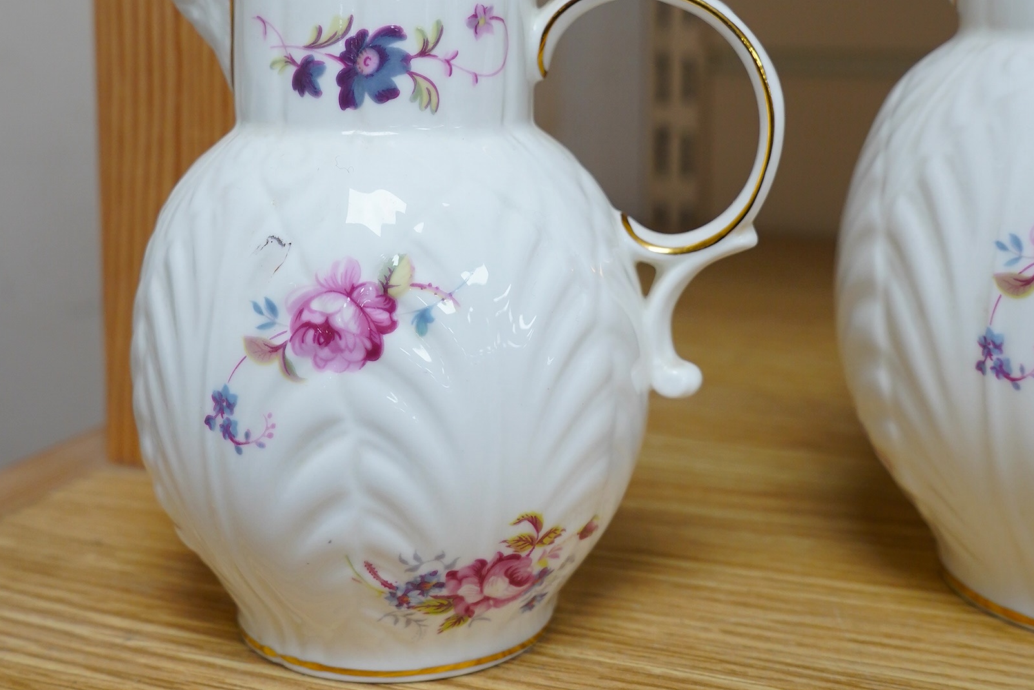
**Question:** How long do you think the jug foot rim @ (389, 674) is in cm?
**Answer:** 6.0cm

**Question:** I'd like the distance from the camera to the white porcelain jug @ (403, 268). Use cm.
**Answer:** 40.4cm

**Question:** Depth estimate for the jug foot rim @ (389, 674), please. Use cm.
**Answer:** 42.7cm

